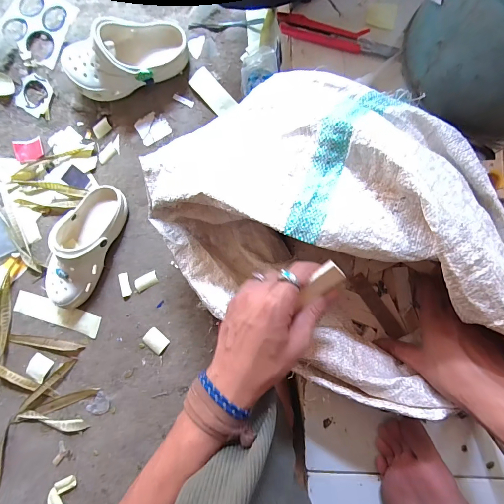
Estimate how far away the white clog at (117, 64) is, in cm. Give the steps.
Edges: (67, 76), (183, 29)
Actual size parallel to the image plane: about 22.9 cm
Apparent size = sqrt((183 - 67)^2 + (76 - 29)^2) = 125 px
Focal length: about 320 px
Distance = focal length * actual size / apparent size = 320 * 22.9 / 125 = 58.6 cm
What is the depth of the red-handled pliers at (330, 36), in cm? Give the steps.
Edges: (278, 23), (398, 50)
Actual size parallel to the image plane: about 18.3 cm
Apparent size = sqrt((398 - 278)^2 + (50 - 23)^2) = 123 px
Distance = focal length * actual size / apparent size = 320 * 18.3 / 123 = 47.6 cm
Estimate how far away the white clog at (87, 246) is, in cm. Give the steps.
Edges: (109, 185), (53, 303)
Actual size parallel to the image plane: about 24.6 cm
Apparent size = sqrt((109 - 53)^2 + (303 - 185)^2) = 131 px
Distance = focal length * actual size / apparent size = 320 * 24.6 / 131 = 60.1 cm
